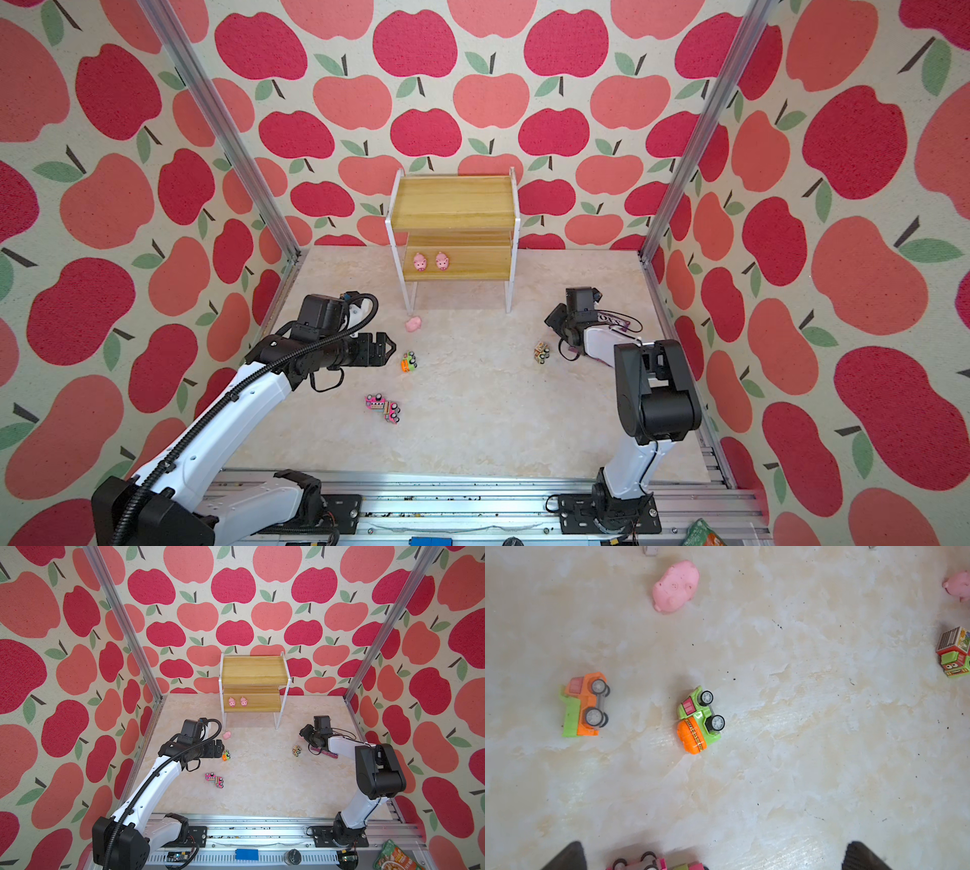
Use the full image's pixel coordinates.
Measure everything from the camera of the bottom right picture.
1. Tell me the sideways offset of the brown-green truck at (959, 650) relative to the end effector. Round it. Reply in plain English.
I'd say 30 cm to the right.
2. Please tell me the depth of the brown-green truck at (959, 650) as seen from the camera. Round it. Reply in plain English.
About 35 cm.
